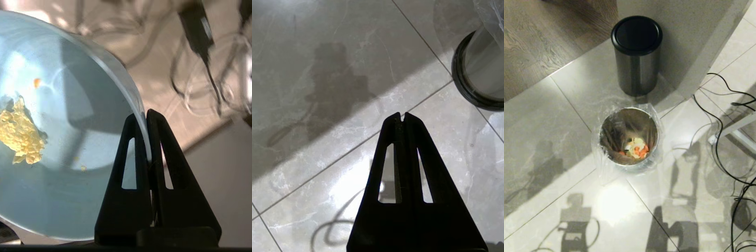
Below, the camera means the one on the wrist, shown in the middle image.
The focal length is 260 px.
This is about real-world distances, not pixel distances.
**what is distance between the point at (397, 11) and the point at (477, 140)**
41.6 centimetres

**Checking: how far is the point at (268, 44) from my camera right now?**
72.5 centimetres

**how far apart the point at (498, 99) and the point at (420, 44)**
25.2 centimetres

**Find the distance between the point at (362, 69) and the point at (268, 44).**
26.7 centimetres

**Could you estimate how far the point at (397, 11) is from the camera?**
74.6 centimetres

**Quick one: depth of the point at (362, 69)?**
71.0 centimetres

